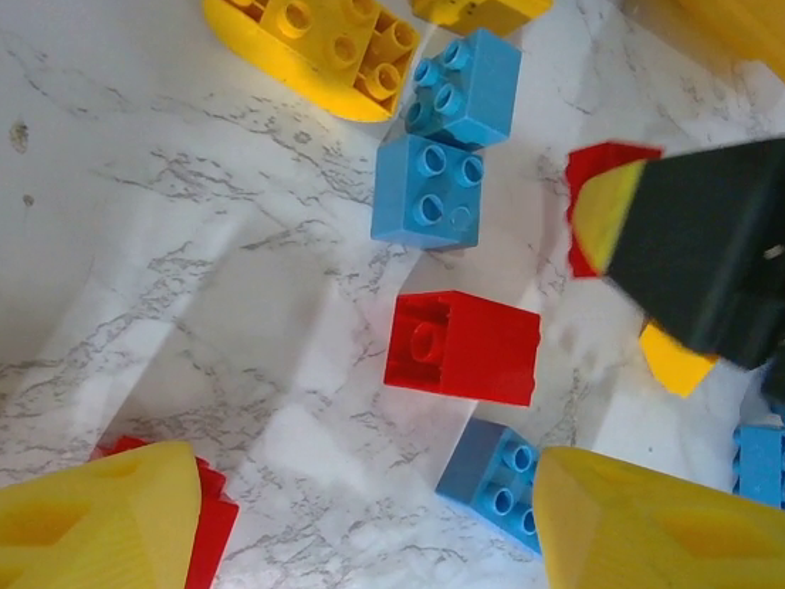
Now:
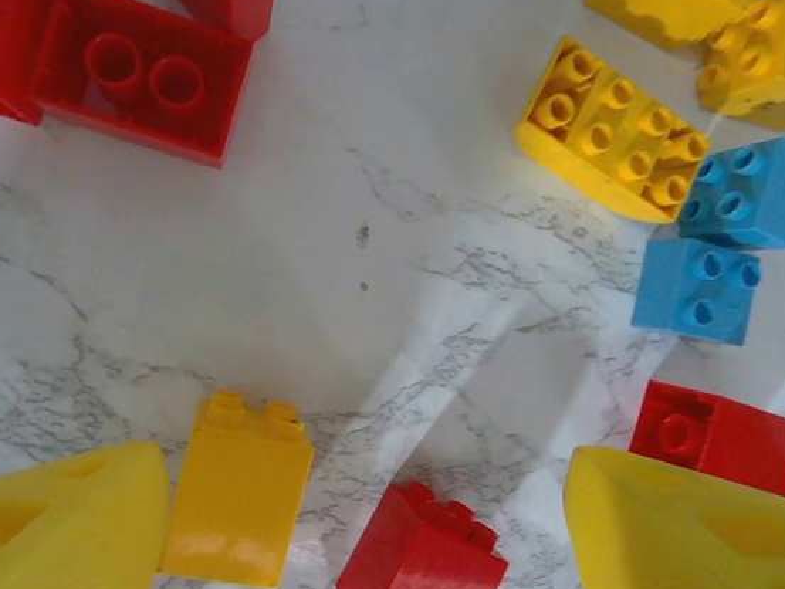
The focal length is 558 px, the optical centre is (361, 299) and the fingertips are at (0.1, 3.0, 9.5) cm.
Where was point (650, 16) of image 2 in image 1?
out of view
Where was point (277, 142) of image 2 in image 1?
out of view
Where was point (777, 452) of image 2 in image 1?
[516, 345]
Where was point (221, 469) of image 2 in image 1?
out of view
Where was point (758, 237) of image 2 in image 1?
[474, 130]
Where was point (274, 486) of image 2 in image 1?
out of view
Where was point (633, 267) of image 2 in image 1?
[366, 176]
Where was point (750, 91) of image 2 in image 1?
out of view
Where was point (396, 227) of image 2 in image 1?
[67, 127]
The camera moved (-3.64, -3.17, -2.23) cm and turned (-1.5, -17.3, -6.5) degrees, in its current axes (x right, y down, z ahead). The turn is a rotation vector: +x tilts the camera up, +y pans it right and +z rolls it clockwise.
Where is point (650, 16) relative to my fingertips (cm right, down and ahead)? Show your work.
In image 1: out of view, so can't triangulate
Depth by eye ≈ 18.6 cm
Right of the camera ≈ 9.8 cm
Down from the camera ≈ -9.6 cm
From the fingertips = (right, down, depth) − fingertips = (9.8, -9.6, 18.6) − (0.1, 3.0, 9.5) = (9.7, -12.6, 9.1) cm
Would the fingertips close on that exact spot? no
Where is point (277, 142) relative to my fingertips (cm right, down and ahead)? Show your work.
In image 1: out of view, so can't triangulate
Depth by eye ≈ 17.1 cm
Right of the camera = (x − centre x) × depth ÷ focal length = (277 − 361) × 17.1 ÷ 558 = -2.6 cm
Down from the camera = (y − centre y) × depth ÷ focal length = (142 − 299) × 17.1 ÷ 558 = -4.8 cm
From the fingertips = (right, down, depth) − fingertips = (-2.6, -4.8, 17.1) − (0.1, 3.0, 9.5) = (-2.7, -7.8, 7.6) cm
Would the fingertips close on that exact spot? no
